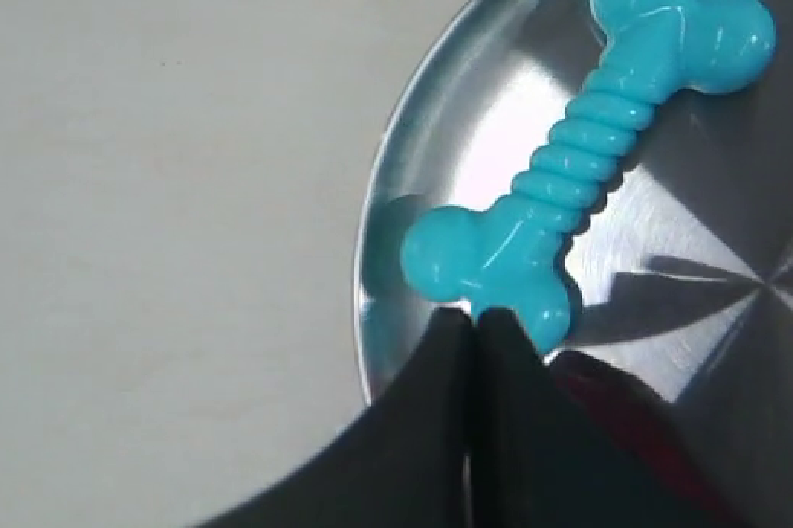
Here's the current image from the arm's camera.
Q: Along the approach vector, what's the offset from the TCP to the silver plate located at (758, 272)?
[1] 0.036 m
[2] 0.102 m
[3] 0.060 m
[4] 0.021 m
A: [2] 0.102 m
Q: Please say distance from gripper finger tip until the bone.
[1] 0.139 m
[2] 0.098 m
A: [1] 0.139 m
Q: Give the lateral move that would center the gripper on the silver plate.
[1] right 0.091 m
[2] left 0.091 m
A: [1] right 0.091 m
